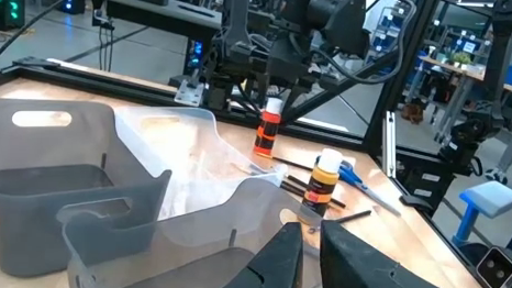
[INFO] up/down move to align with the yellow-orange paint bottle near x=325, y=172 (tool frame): 9.5 cm down
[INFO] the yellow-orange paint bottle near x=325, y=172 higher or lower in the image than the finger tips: higher
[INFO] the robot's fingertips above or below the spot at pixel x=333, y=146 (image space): below
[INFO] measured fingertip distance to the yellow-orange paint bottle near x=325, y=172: 34.0 cm
